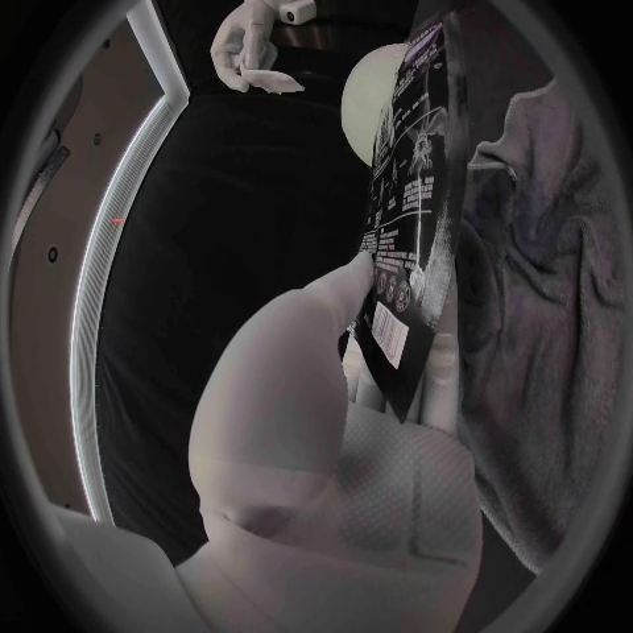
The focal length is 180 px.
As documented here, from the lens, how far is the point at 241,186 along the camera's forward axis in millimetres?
787

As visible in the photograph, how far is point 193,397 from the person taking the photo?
0.71 meters

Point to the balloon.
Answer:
(368, 98)

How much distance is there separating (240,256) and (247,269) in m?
0.07

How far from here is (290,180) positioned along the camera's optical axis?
0.78 m

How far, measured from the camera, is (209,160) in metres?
0.81

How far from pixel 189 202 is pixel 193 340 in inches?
25.22

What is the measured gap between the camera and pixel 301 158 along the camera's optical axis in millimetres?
790

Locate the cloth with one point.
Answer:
(547, 303)

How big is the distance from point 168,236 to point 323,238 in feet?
2.95

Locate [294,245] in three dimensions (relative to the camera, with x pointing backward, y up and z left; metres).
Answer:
(-0.765, 0.255, 0.105)

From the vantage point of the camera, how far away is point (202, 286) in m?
0.76

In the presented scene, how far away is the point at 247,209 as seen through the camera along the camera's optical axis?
2.553 feet

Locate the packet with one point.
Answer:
(409,226)

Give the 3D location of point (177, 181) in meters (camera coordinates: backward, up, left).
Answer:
(-0.805, 0.700, 0.903)

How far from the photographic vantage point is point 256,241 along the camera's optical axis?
766mm

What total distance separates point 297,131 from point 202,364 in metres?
1.11
